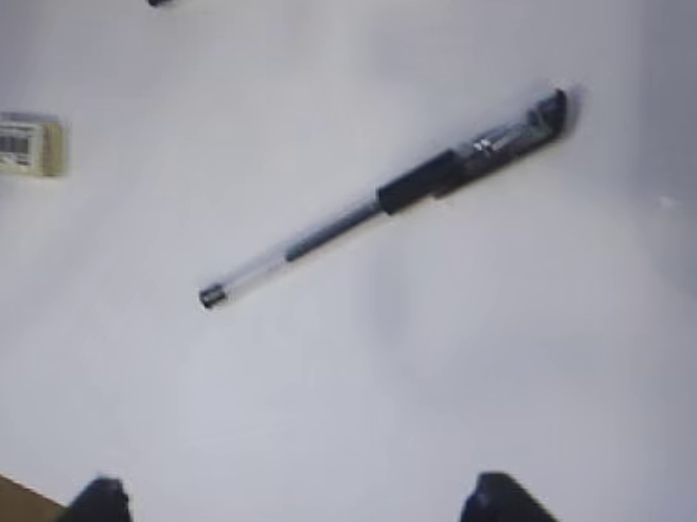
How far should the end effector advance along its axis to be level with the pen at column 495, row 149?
18.6 cm
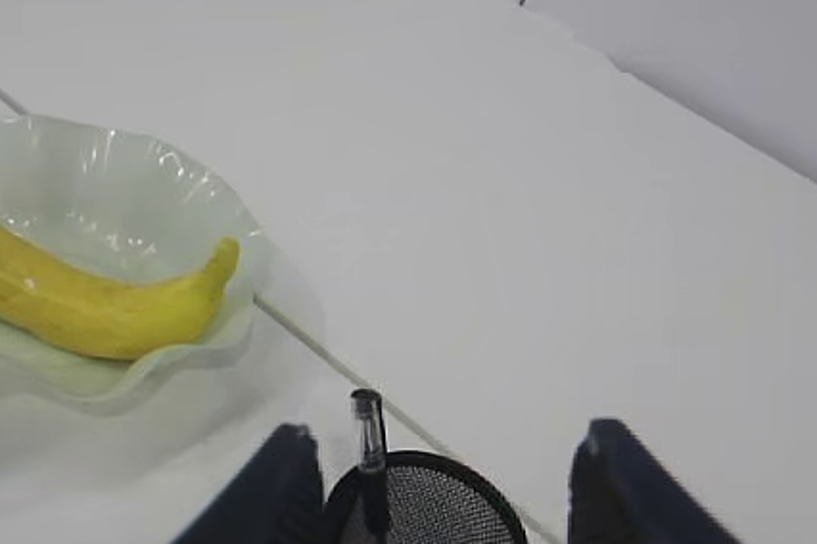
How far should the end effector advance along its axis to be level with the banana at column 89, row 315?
33.9 cm
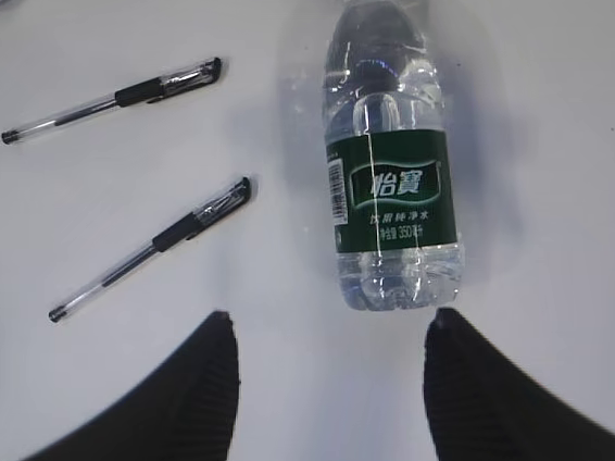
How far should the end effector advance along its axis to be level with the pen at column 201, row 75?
22.0 cm
